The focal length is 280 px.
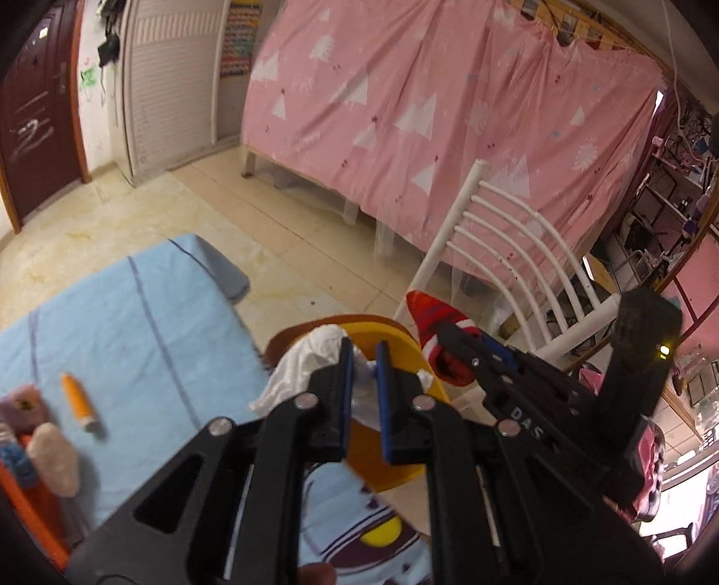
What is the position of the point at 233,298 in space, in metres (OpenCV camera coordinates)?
(-0.219, 0.023, 0.429)

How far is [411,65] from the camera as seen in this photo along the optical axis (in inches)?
36.89

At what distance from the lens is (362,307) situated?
1241 mm

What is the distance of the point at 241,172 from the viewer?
5.654 feet

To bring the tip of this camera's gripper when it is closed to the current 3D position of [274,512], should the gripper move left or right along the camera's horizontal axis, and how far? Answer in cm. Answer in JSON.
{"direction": "left", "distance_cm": 1.8}

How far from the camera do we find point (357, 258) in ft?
4.704

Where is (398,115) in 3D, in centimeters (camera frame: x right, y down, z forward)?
(15.9, -76.5, 108.3)

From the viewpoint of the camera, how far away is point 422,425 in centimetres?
7.2

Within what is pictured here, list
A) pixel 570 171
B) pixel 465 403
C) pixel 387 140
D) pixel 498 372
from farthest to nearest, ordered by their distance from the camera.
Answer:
pixel 387 140, pixel 570 171, pixel 465 403, pixel 498 372

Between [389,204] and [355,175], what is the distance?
0.226 metres

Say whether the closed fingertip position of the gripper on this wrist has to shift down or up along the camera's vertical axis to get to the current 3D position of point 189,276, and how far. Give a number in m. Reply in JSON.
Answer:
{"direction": "up", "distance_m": 0.043}

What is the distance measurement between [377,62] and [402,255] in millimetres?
1004

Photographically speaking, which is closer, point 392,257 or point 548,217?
point 548,217

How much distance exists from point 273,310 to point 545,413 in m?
1.111

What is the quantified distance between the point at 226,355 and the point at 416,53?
133.5cm

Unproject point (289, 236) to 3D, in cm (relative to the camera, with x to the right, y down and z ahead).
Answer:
(-39.4, -25.7, 142.2)

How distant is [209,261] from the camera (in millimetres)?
263

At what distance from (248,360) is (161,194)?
72.68 inches

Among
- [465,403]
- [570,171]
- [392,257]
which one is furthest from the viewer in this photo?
[392,257]

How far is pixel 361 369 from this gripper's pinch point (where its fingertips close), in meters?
0.012

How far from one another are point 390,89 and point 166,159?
1.665m

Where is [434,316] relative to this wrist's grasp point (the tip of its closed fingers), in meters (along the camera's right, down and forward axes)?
(0.051, -0.012, 0.063)

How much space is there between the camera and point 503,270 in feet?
3.561

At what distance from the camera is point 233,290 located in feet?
1.384

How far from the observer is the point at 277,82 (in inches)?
46.81

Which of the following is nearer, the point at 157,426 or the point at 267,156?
the point at 157,426
